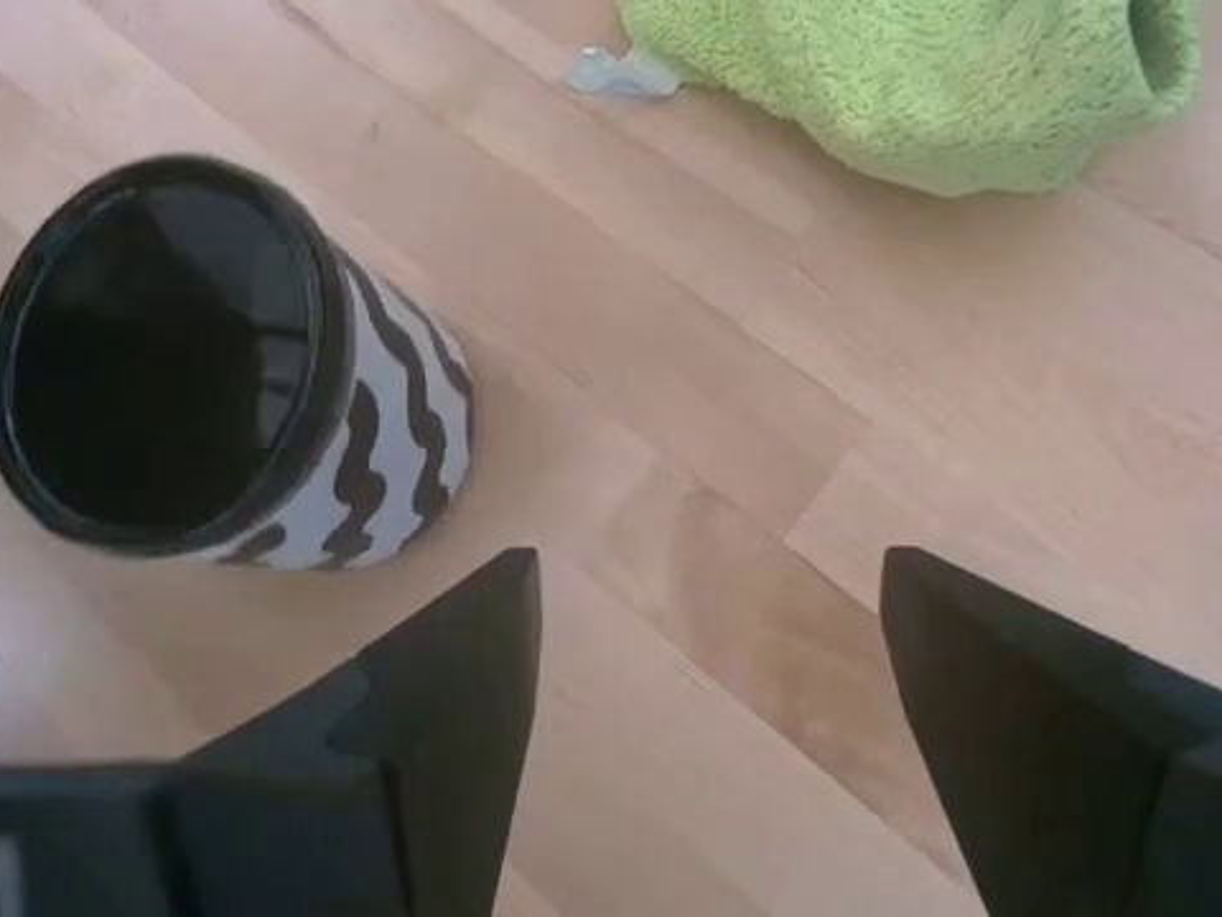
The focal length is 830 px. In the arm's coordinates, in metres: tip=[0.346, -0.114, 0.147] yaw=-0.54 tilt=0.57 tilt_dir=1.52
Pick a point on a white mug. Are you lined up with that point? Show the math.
White mug: pixel (227, 373)
Going straight down, the gripper lands at: (808, 582)
Error right in the picture ≈ -0.127 m
Error up in the picture ≈ 0.051 m
Picture right, in the arm's axes = (cos(yaw), sin(yaw)) = (cos(-0.54), sin(-0.54)) = (0.858, -0.514)
Picture up, in the arm's axes = (-sin(yaw), cos(yaw)) = (0.514, 0.858)
Move = error right × picture right + error up × picture up = -0.127 × (0.858, -0.514) + 0.051 × (0.514, 0.858) = (-0.083, 0.109) m
Goal = tip + move = (0.346, -0.114) + (-0.083, 0.109) = (0.263, -0.005) m
Length of the move = √((-0.083)² + 0.109²) = 0.137 m
Lined up (within 0.02 m)? 0.137 ≥ 0.02, so no
